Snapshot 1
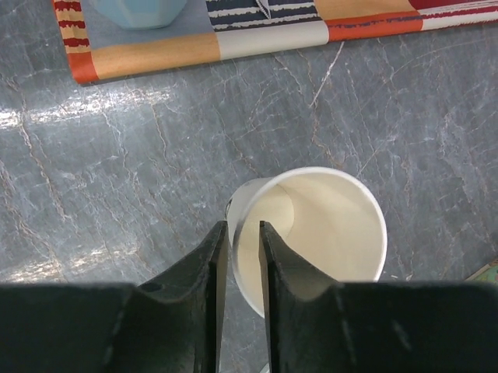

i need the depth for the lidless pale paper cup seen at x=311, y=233 around 22.0 centimeters
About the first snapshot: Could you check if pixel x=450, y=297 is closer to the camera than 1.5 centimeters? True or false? false
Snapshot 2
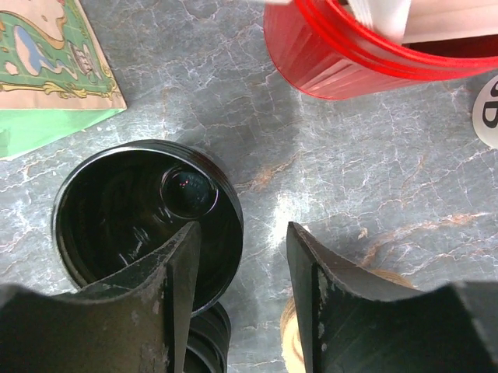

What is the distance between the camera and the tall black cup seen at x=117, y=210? around 17.8 centimeters
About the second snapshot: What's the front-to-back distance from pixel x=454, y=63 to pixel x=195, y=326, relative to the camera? around 14.7 centimeters
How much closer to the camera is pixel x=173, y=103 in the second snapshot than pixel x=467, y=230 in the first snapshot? 8.7 centimeters
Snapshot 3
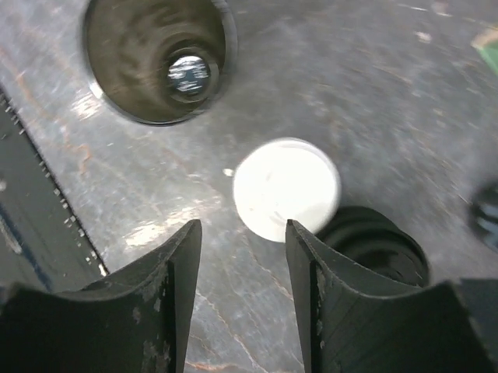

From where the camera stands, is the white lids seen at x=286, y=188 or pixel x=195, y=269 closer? pixel x=195, y=269
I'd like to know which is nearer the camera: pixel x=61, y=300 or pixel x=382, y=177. pixel x=61, y=300
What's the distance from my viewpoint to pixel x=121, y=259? around 29.6 centimeters
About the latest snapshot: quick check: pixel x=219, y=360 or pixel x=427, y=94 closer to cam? pixel x=427, y=94
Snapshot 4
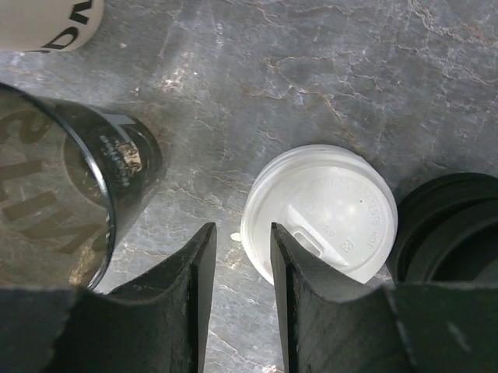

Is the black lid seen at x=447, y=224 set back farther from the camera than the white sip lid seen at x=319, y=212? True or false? false
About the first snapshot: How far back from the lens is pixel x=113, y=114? around 23.4 centimeters
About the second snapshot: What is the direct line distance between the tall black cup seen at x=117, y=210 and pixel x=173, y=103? around 9.7 centimeters
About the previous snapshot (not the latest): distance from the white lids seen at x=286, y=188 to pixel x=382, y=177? around 9.5 centimeters
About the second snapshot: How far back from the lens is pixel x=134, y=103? around 23.4 centimeters
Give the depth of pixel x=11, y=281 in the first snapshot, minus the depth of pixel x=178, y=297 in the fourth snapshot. 15.9 centimeters
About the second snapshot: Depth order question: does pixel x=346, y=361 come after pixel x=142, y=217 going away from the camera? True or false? false
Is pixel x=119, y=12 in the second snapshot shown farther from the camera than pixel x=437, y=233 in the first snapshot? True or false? false
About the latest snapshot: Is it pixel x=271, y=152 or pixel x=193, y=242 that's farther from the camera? pixel x=271, y=152
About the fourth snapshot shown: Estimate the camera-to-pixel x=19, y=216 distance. around 15.6 centimeters
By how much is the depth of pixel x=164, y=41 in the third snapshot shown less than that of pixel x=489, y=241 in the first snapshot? 8.3 centimeters
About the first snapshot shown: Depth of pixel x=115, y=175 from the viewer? around 23.8 centimeters
